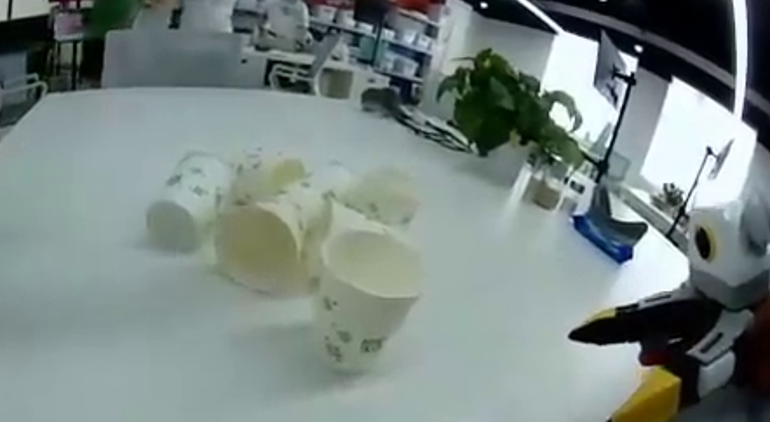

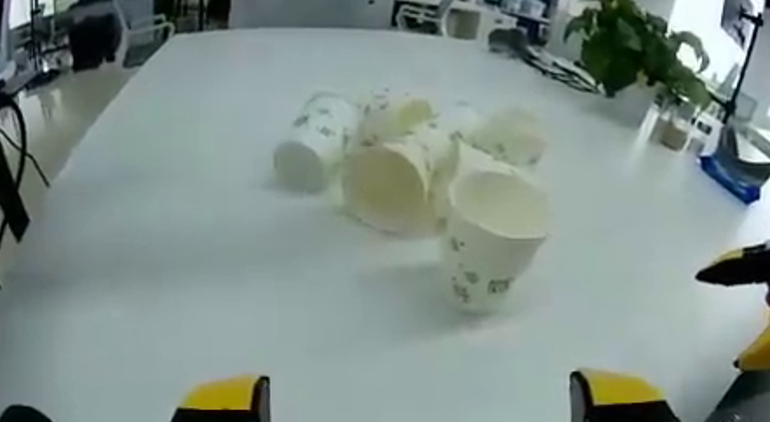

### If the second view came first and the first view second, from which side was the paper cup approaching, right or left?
right

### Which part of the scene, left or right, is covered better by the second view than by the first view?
left

